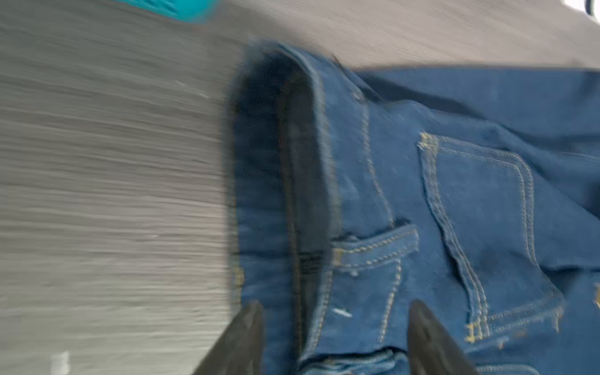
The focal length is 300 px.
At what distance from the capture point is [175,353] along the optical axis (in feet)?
0.59

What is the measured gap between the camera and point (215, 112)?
0.640 feet

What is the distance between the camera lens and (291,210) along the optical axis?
203 millimetres

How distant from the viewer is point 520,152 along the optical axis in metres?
0.25

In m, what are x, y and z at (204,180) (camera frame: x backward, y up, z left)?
(-0.190, 0.005, 0.057)

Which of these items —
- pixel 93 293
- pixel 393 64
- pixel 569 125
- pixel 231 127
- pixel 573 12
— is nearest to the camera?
pixel 93 293

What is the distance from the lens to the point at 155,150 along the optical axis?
0.18 m

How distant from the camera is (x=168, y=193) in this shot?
18.4 cm

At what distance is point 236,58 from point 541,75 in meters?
0.33

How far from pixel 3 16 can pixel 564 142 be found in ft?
1.48

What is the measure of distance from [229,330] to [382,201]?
0.09 metres

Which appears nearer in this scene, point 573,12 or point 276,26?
point 276,26

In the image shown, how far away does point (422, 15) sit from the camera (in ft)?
0.85

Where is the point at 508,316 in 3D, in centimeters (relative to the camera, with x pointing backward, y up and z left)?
(-20.2, -8.2, -14.3)

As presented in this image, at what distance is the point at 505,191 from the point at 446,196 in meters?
0.07

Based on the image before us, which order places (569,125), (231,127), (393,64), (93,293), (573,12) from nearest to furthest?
(93,293) → (231,127) → (393,64) → (569,125) → (573,12)

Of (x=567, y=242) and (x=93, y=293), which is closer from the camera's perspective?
(x=93, y=293)

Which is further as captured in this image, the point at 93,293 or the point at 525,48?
the point at 525,48

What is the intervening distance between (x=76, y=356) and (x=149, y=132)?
10.8 centimetres

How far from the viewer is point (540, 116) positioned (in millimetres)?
288

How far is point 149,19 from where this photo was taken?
187 mm

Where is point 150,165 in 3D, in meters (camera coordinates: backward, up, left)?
(-0.182, 0.013, 0.085)

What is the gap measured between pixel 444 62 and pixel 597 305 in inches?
10.51
